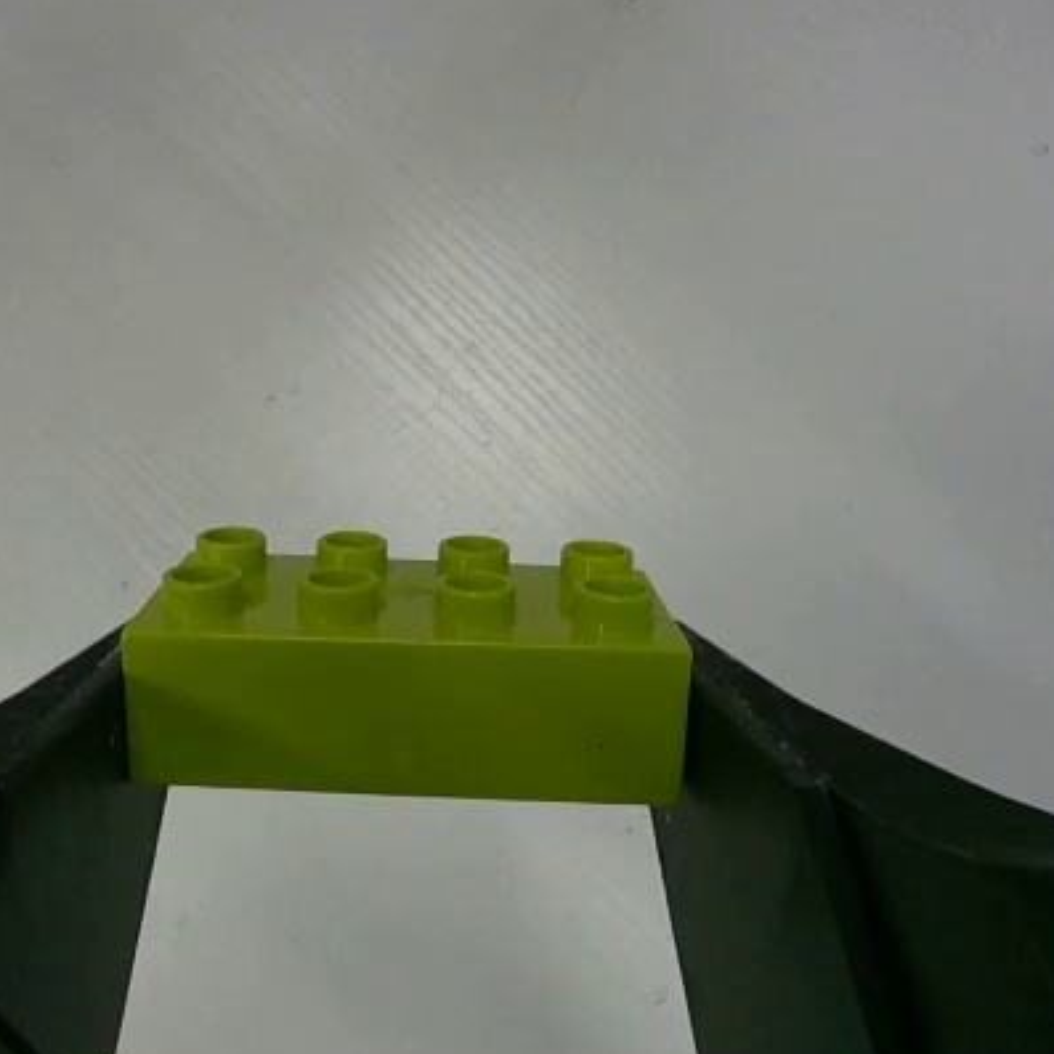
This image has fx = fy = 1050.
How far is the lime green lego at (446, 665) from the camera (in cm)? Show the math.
Actual size ≈ 6.3 cm
Edge pixels: (122, 652), (687, 676)
Size in pixels = √((687 − 122)² + (676 − 652)²) = 566 px
Depth = focal length × actual size ÷ size in pixels = 1050 × 6.3 ÷ 566 = 11.7 cm
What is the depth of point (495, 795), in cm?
11.8
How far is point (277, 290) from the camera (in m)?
0.314
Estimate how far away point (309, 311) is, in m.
0.312
